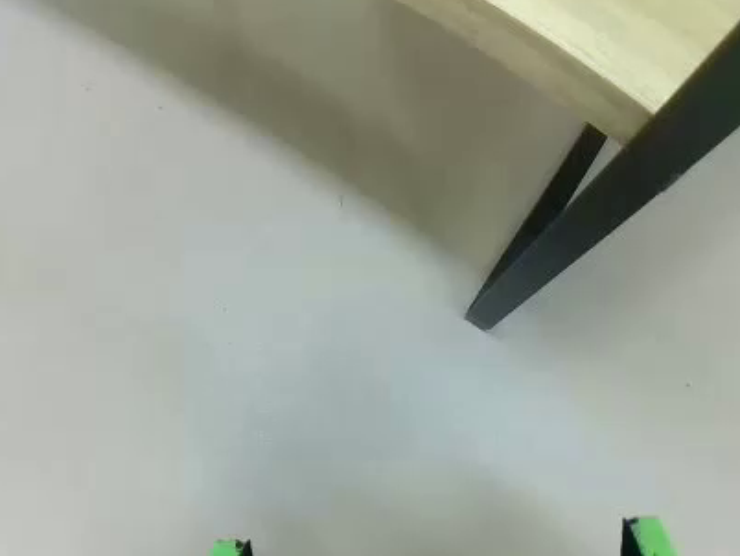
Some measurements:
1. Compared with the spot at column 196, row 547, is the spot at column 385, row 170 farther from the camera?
yes
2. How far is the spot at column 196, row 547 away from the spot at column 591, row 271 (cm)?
The segment joining the spot at column 196, row 547 and the spot at column 591, row 271 has a length of 18.8cm.
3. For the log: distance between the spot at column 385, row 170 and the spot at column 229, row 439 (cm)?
The spot at column 229, row 439 lies at a distance from the spot at column 385, row 170 of about 12.1cm.
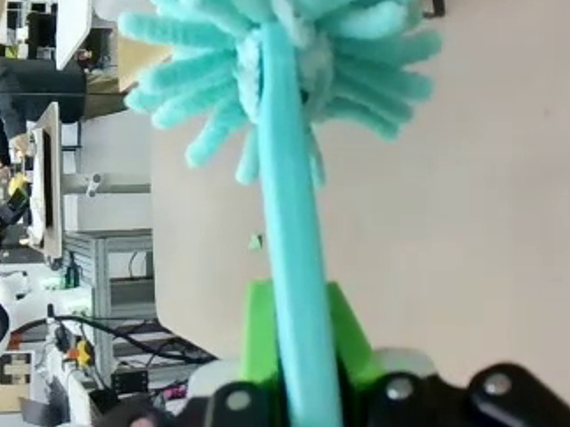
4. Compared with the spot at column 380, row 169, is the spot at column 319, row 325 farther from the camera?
no
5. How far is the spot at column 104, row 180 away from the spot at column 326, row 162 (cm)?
The segment joining the spot at column 104, row 180 and the spot at column 326, row 162 has a length of 197.8cm.
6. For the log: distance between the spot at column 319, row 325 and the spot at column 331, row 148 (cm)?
The spot at column 331, row 148 lies at a distance from the spot at column 319, row 325 of about 54.2cm.
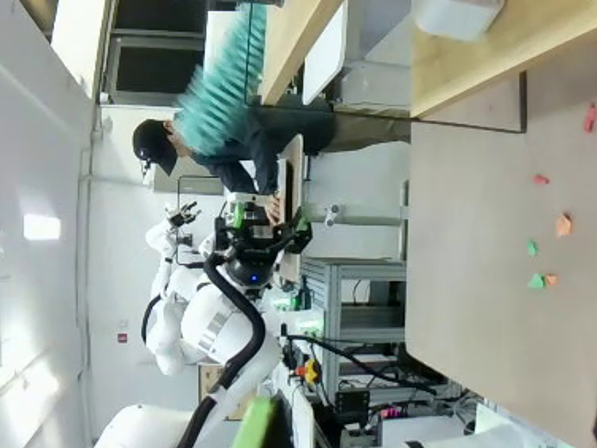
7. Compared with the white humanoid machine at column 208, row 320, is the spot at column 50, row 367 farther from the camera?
yes
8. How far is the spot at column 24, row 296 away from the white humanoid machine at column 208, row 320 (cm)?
The segment joining the spot at column 24, row 296 and the white humanoid machine at column 208, row 320 has a length of 365.4cm.
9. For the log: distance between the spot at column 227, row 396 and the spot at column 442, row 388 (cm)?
The spot at column 442, row 388 lies at a distance from the spot at column 227, row 396 of about 169.2cm.
